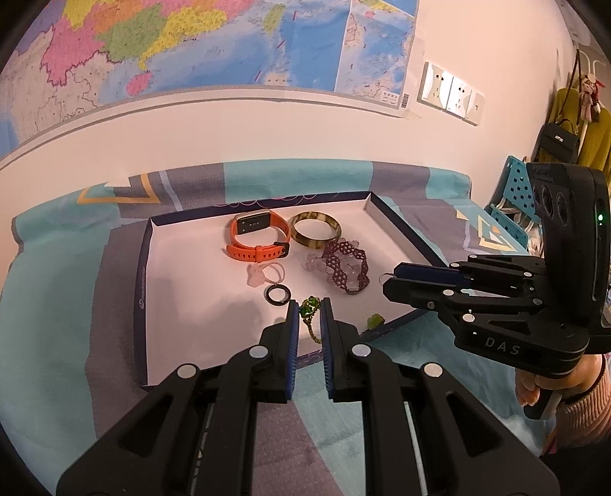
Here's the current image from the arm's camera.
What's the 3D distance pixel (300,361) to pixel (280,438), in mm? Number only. 60
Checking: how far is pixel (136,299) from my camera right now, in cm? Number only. 14.6
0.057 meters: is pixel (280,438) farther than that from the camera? yes
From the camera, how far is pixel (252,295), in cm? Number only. 20.3
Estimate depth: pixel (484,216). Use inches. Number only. 16.8
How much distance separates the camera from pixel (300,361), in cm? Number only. 14.5
